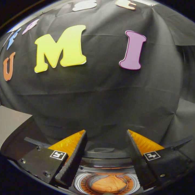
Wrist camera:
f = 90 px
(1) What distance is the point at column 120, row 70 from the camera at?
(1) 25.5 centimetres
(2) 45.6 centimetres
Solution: (2) 45.6 centimetres
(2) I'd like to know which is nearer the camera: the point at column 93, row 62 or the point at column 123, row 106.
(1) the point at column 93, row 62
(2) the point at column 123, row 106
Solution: (1) the point at column 93, row 62
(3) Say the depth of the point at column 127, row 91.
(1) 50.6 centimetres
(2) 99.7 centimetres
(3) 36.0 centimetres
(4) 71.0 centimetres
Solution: (1) 50.6 centimetres
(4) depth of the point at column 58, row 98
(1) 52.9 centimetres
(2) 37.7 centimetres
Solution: (1) 52.9 centimetres
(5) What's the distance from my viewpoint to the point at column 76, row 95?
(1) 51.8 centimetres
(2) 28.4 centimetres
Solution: (1) 51.8 centimetres
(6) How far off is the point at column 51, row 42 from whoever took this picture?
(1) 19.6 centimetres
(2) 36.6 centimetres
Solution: (2) 36.6 centimetres
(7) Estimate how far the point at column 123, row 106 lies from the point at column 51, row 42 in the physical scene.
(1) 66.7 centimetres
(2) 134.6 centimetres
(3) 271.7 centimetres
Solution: (1) 66.7 centimetres
